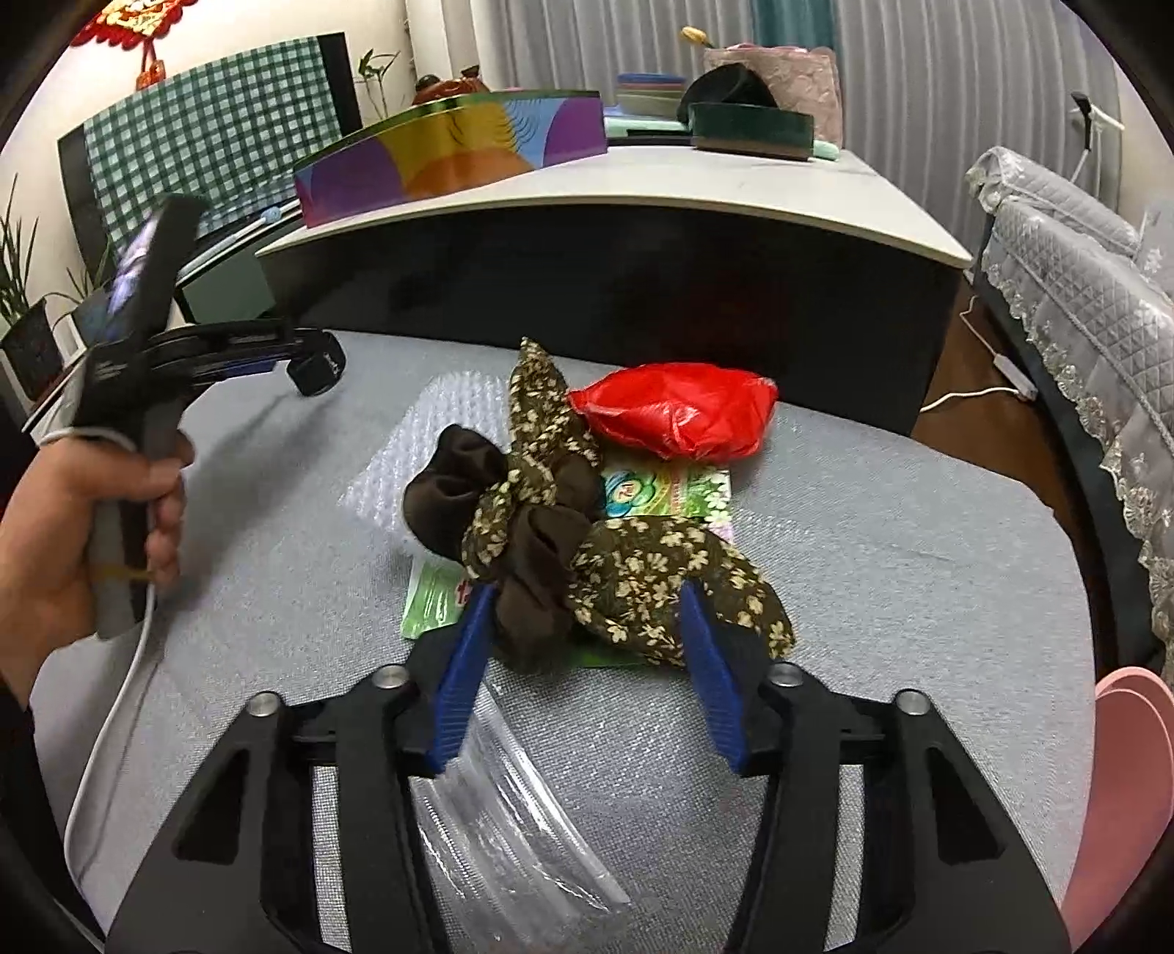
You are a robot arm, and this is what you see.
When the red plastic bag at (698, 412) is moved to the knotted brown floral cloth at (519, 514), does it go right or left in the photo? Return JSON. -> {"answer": "left"}
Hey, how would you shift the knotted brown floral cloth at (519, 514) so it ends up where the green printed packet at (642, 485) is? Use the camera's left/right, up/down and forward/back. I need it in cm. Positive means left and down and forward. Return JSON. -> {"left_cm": -3.9, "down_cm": -0.8, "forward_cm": 5.0}
